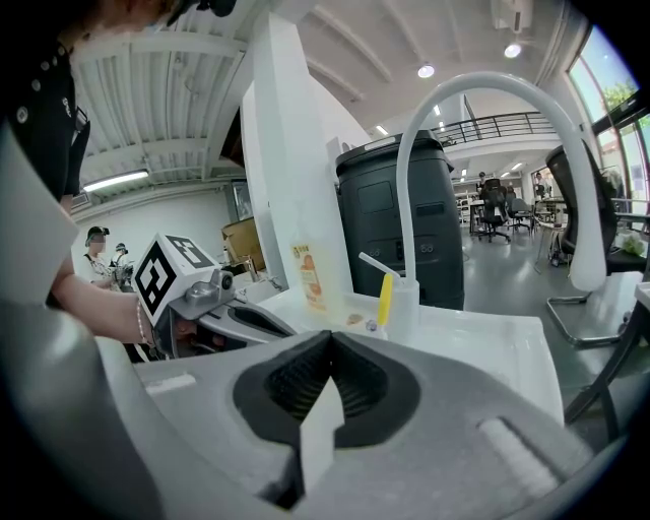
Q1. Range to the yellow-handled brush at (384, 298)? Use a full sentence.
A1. The distance from the camera to the yellow-handled brush at (384, 298) is 214 mm.

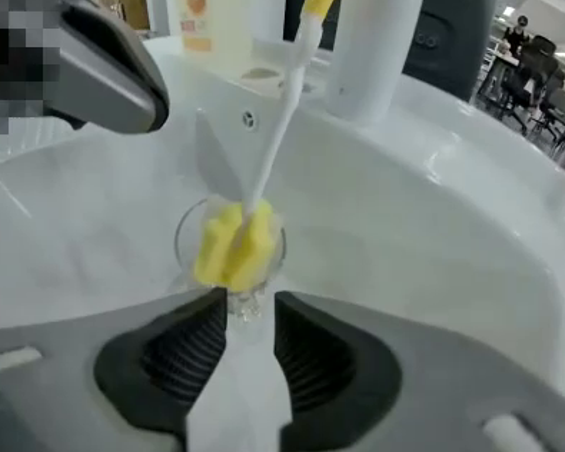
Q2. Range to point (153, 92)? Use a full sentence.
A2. The distance from the camera to point (153, 92) is 83 mm.

